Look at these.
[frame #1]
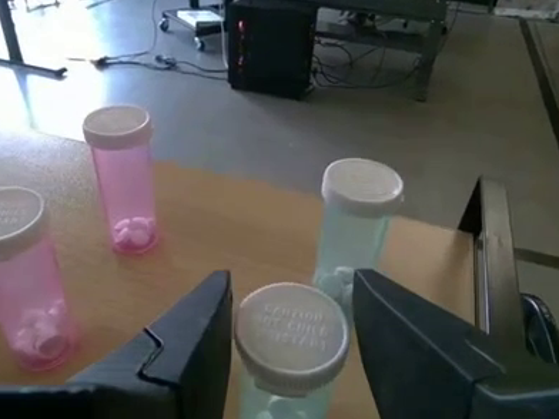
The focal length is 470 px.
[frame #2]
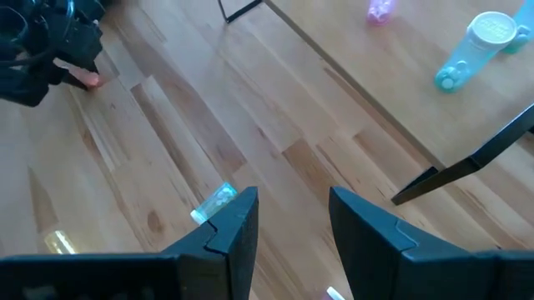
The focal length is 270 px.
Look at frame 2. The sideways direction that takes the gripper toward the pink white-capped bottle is right.
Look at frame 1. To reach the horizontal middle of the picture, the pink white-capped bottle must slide right.
